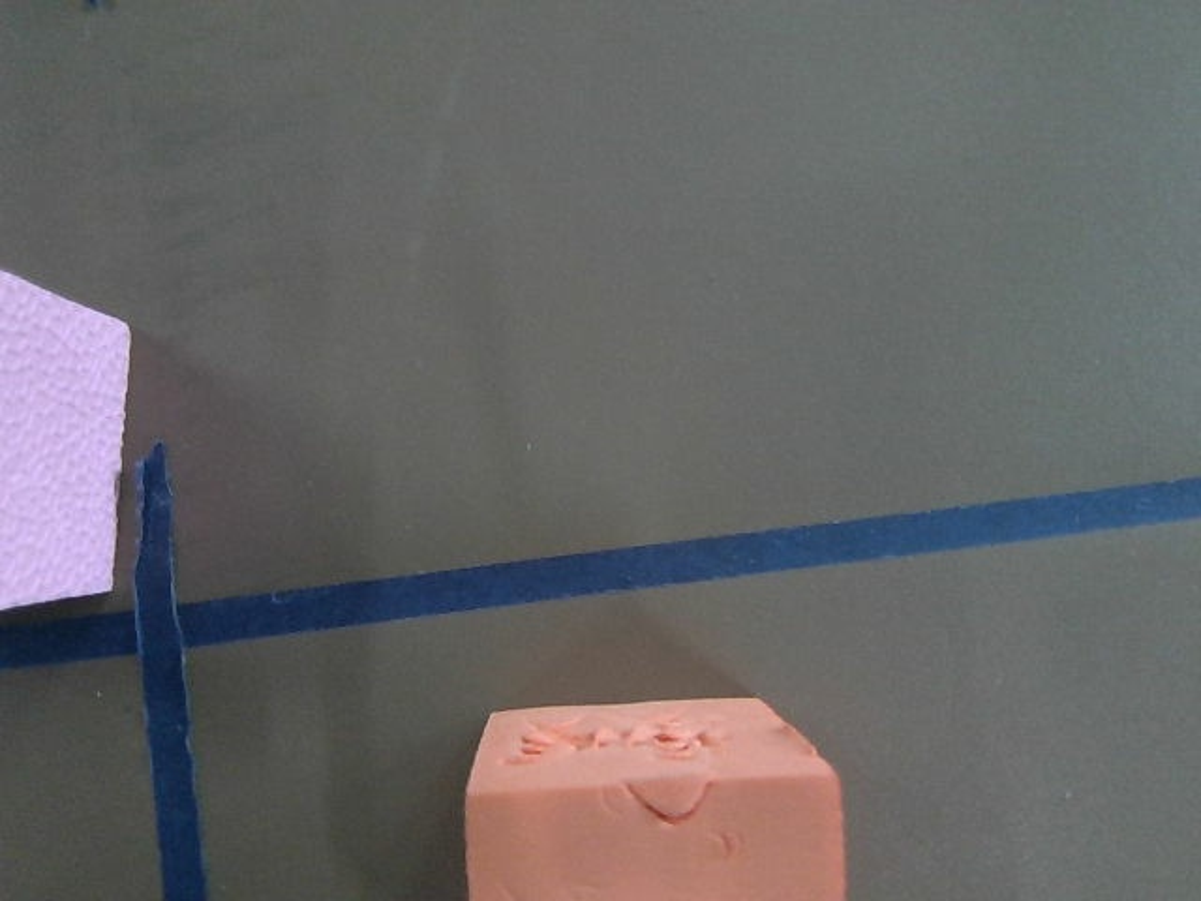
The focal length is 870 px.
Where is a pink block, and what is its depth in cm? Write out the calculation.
Location: (64, 351)
Endpoints: (64, 299), (64, 595)
Span in pixels = 595 − 299 = 296 px
Physical span ≈ 5.8 cm
Distance = focal length × physical span / span in pixels = 870 × 5.8 / 296 = 17.0 cm
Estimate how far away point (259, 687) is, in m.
0.190
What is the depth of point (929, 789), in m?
0.194
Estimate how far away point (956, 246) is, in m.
0.199
